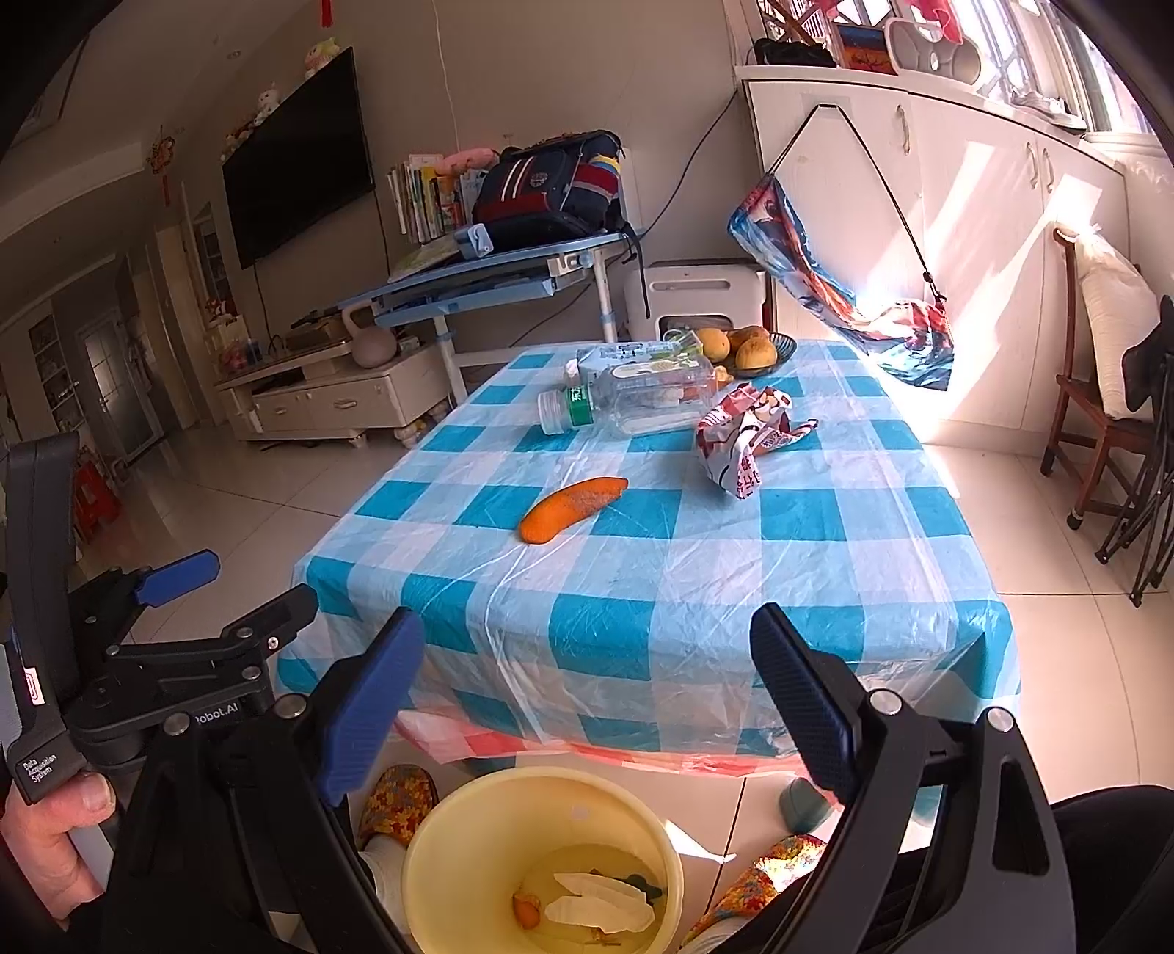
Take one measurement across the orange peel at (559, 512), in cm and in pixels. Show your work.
Physical size: about 8.1 cm
Opposite edges: (518, 536), (619, 477)
Size in the image = sqrt((619 - 518)^2 + (536 - 477)^2) = 117 px
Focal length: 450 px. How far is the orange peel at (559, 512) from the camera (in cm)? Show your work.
Distance from the camera = focal length * physical size / size in the image = 450 * 8.1 / 117 = 31.2 cm
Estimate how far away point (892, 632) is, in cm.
18.0
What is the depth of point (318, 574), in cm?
30.7
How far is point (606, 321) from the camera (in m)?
1.178
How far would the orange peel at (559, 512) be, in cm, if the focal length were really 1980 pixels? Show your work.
Distance from the camera = focal length * physical size / size in the image = 1980 * 8.1 / 117 = 137.1 cm
